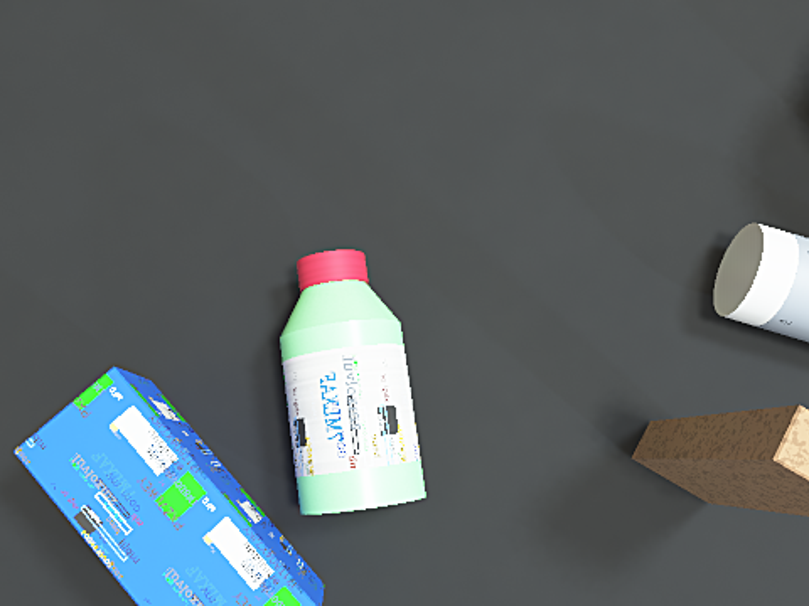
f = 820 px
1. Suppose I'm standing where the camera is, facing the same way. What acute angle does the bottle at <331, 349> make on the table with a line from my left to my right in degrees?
82
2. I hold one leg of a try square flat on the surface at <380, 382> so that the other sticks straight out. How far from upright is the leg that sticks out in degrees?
29
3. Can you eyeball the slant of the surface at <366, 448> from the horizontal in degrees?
8
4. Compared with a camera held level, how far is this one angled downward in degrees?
79
